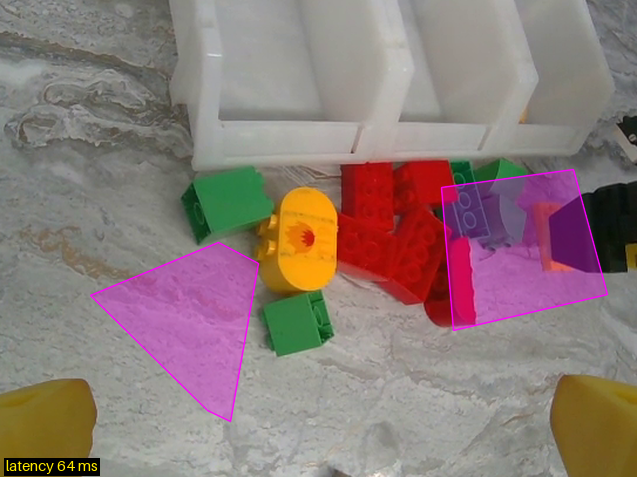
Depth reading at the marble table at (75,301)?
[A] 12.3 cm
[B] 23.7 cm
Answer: [B]
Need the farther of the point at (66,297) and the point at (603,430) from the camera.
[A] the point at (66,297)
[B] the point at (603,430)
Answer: [A]
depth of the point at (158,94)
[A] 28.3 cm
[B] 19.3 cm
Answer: [A]
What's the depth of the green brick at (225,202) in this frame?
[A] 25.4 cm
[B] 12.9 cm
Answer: [A]
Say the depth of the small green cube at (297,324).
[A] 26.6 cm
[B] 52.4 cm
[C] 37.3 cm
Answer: [A]
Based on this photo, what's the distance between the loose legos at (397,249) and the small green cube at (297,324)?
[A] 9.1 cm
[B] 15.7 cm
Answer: [A]
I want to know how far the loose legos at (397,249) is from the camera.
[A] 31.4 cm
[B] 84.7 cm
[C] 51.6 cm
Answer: [A]
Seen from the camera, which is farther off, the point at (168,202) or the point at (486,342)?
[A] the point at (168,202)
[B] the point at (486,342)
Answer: [B]
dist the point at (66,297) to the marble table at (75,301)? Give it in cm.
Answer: 0.5 cm
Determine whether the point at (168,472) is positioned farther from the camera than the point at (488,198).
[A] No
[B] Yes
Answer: [A]
